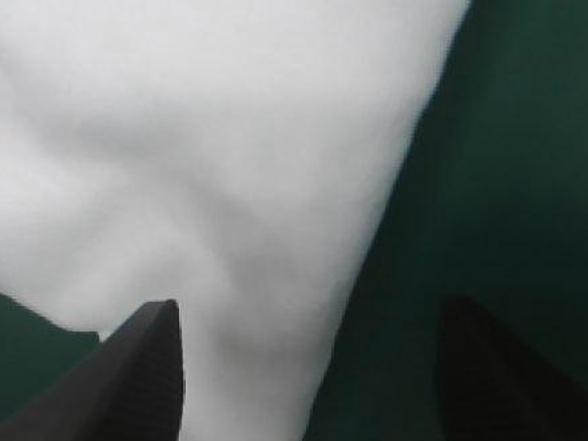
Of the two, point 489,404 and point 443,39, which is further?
point 443,39

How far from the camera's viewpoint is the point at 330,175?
0.130 m

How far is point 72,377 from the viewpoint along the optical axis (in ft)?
0.306

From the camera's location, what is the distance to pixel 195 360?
16.4cm

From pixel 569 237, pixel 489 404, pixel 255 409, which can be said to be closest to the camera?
pixel 489 404

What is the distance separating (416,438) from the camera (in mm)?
147

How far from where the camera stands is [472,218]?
5.15 inches

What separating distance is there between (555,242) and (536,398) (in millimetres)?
45

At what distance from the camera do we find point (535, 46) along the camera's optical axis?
11.8 cm

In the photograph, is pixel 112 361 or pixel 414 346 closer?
pixel 112 361

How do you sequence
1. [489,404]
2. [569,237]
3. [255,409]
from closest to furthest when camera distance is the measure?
[489,404] < [569,237] < [255,409]

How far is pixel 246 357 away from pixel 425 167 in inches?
2.36

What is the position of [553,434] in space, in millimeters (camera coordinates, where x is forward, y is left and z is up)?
(77, -29, -24)

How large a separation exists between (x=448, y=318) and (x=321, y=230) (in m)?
0.034

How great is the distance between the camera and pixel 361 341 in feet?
0.497

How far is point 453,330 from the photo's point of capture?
11.0 centimetres

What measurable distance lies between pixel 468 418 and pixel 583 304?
0.034 meters

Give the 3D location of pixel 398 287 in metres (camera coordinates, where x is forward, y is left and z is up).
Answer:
(0.143, -0.023, -0.014)

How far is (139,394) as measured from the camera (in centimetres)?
9.8

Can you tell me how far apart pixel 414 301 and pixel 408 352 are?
0.012m

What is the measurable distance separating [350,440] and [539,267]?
0.204ft

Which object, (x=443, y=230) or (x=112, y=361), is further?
(x=443, y=230)

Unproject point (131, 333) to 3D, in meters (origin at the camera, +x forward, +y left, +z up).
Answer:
(0.105, 0.025, -0.017)
